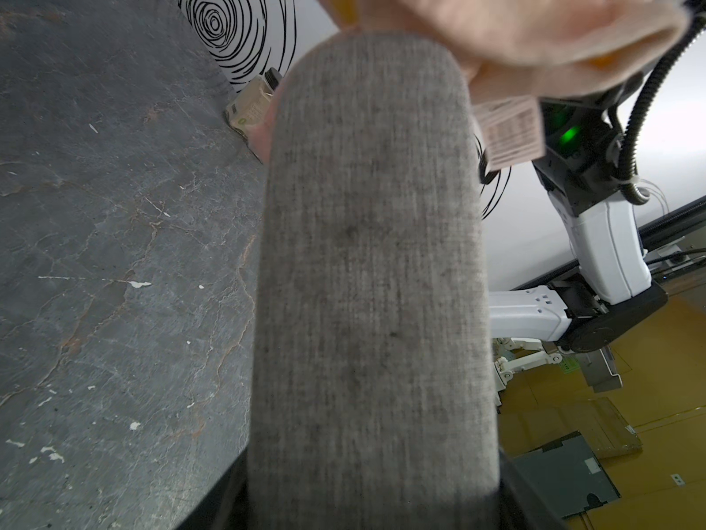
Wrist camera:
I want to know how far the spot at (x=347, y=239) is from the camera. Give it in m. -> 0.066 metres
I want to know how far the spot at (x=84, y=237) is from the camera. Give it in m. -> 0.242 metres
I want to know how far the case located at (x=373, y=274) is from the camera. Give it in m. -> 0.065 metres
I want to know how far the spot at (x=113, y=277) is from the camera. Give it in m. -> 0.246 metres
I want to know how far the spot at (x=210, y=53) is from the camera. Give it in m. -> 0.625 metres
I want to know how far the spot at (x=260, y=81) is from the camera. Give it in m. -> 0.477 metres
